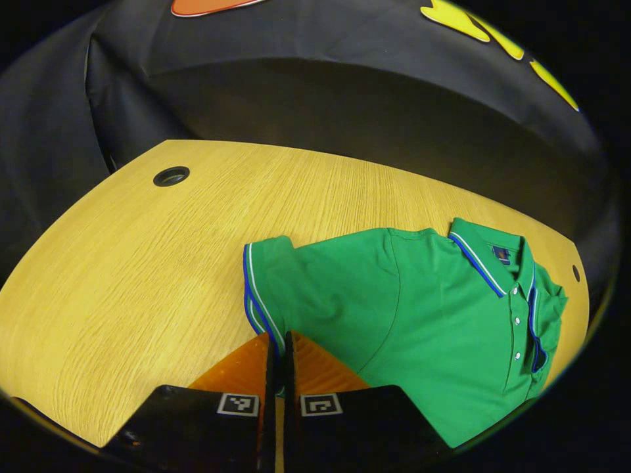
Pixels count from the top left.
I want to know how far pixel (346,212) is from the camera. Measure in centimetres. Looks like 26.9 centimetres.
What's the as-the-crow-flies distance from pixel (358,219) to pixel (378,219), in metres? They're about 0.029 metres apart.
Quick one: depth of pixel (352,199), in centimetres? 28.8 centimetres from the camera.
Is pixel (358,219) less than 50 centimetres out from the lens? yep
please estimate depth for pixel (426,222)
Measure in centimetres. Roughly 27.4 centimetres from the viewpoint.
